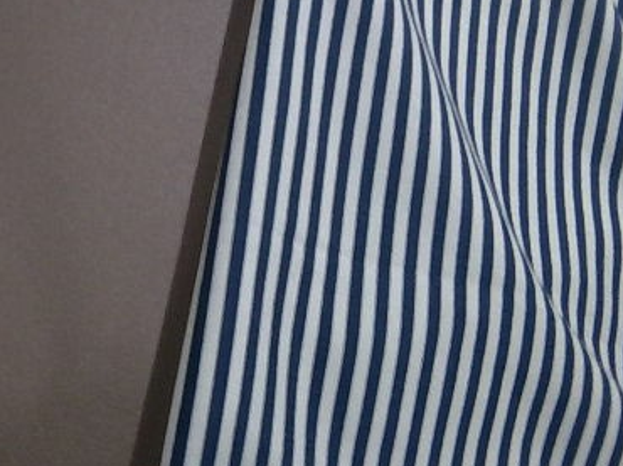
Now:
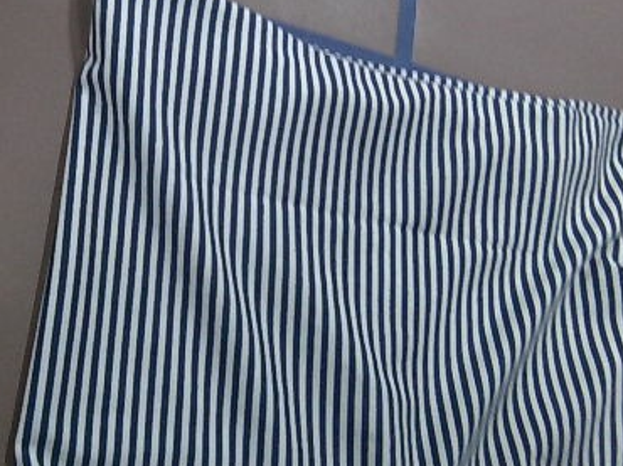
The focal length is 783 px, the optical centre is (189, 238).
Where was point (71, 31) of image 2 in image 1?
out of view
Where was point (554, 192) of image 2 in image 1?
out of view
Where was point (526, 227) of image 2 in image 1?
out of view
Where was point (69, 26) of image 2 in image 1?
out of view
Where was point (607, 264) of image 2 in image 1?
out of view
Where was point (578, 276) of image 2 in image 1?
out of view
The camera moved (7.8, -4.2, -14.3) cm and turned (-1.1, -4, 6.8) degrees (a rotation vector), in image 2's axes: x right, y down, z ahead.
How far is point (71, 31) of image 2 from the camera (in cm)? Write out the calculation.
Same point in image 1: out of view, so can't triangulate
Depth ≈ 35.1 cm
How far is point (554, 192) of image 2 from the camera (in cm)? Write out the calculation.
Same point in image 1: out of view, so can't triangulate
Depth ≈ 39.5 cm
